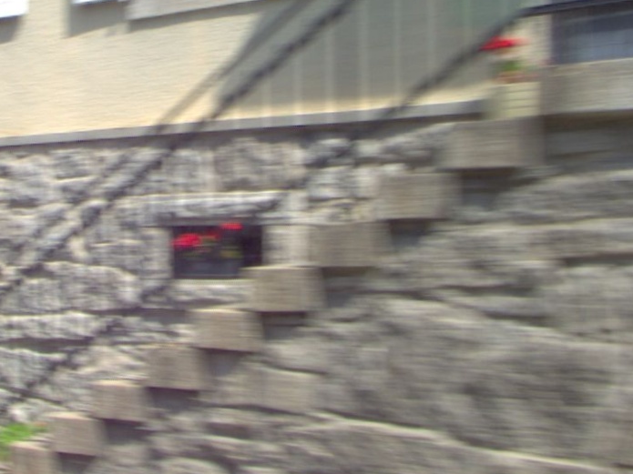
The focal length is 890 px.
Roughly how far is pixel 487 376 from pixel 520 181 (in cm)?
71

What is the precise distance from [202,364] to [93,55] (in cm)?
251

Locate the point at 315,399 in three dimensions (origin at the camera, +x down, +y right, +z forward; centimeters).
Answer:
(66, -1, 386)

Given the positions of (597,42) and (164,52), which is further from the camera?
(164,52)

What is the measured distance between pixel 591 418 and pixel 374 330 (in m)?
0.82

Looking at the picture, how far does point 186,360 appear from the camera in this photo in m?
3.97

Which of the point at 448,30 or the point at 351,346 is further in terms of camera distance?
the point at 448,30

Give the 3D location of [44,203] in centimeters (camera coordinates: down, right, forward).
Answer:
(-22, -177, 567)

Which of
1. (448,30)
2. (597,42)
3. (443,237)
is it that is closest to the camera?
(597,42)

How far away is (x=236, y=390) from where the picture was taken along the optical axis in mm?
3955

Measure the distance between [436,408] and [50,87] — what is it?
134 inches

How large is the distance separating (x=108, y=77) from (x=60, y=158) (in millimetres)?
594

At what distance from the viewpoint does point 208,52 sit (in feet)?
17.6

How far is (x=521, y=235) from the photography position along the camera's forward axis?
364 centimetres

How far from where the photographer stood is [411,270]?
372cm

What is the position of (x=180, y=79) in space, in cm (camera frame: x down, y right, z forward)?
(-91, -82, 539)

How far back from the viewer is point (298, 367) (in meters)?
3.88

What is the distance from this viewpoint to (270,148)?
5.16 metres

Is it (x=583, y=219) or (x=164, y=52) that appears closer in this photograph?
(x=583, y=219)

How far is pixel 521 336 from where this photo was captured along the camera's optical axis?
362 cm

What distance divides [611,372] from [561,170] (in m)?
0.72

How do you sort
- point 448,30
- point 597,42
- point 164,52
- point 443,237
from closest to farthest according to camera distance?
point 597,42 < point 443,237 < point 448,30 < point 164,52

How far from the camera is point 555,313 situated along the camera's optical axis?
140 inches
